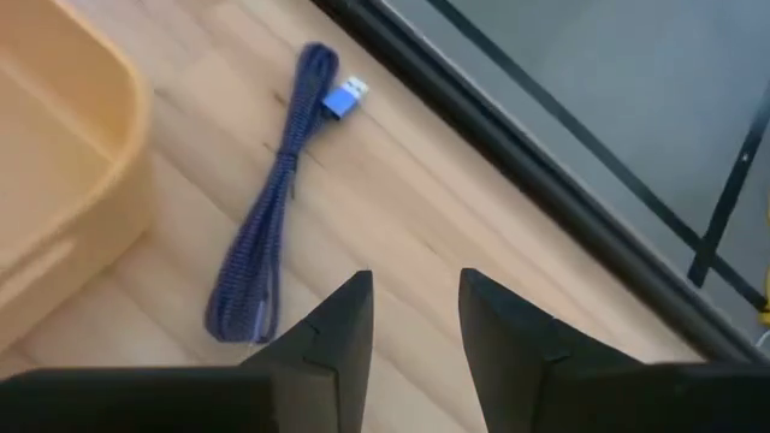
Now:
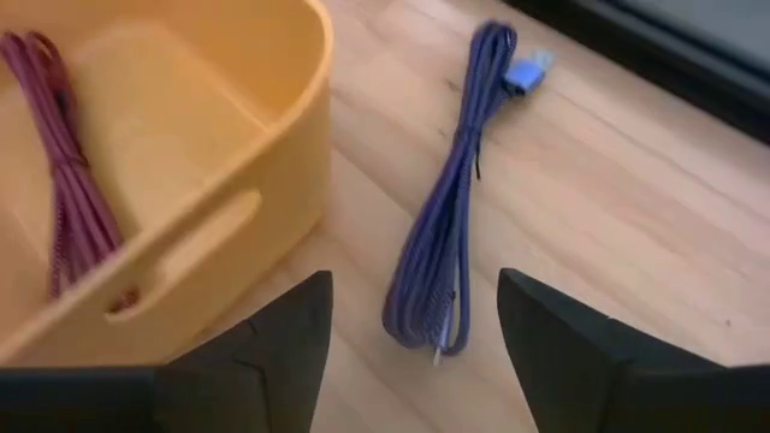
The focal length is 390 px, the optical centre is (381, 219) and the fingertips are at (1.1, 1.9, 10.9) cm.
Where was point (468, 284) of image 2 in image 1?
[279, 286]
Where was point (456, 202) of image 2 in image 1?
[271, 221]
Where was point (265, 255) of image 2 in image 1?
[85, 272]
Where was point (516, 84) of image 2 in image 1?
[333, 111]
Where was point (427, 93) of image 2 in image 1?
[255, 105]
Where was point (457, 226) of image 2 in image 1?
[271, 238]
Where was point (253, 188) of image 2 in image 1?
[68, 238]
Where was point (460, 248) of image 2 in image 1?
[273, 259]
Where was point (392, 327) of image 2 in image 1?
[213, 329]
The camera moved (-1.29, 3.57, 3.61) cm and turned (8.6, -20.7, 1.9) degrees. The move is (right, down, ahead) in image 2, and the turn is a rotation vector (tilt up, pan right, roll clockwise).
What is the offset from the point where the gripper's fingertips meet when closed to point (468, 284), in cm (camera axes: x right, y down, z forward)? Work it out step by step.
Match in image 1: (279, 286)
Lens distortion: small
With the camera's turn undone = (279, 286) rotated by (-8.6, 20.7, -1.9) degrees = (425, 347)
Disparity in y = 347 - 284 = 63 px
Pixels from centre = 347 - 219 = 128 px
Depth = (focal length * move down - pixels from centre * move ahead) / disparity = (390 * 3.57 - 128 * 3.61) / 63 = (1392.3 - 462.08) / 63 = 930.22 / 63 = 14.8 cm
Right of the camera = (x - centre x) * depth / focal length = (468 - 381) * 14.8 / 390 = 3.3 cm
Down from the camera = (y - centre y) * depth / focal length = (284 - 219) * 14.8 / 390 = 2.5 cm
Offset = (right, down, depth) - fingertips = (3.3, 2.5, 14.8) - (1.1, 1.9, 10.9) = (2.2, 0.6, 3.9) cm
Is that point where the fingertips would close? no
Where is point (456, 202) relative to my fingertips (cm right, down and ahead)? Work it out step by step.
Match in image 1: (271, 221)
Lens distortion: small
With the camera's turn undone = (271, 221) rotated by (-8.6, 20.7, -1.9) degrees = (416, 281)
Disparity in y = 281 - 202 = 79 px
Pixels from centre = 281 - 219 = 62 px
Depth = (focal length * move down - pixels from centre * move ahead) / disparity = (390 * 3.57 - 62 * 3.61) / 79 = (1392.3 - 223.82) / 79 = 1168.48 / 79 = 14.8 cm
Right of the camera = (x - centre x) * depth / focal length = (456 - 381) * 14.8 / 390 = 2.8 cm
Down from the camera = (y - centre y) * depth / focal length = (202 - 219) * 14.8 / 390 = -0.6 cm
Offset = (right, down, depth) - fingertips = (2.8, -0.6, 14.8) - (1.1, 1.9, 10.9) = (1.7, -2.5, 3.9) cm
Is that point where the fingertips would close? no
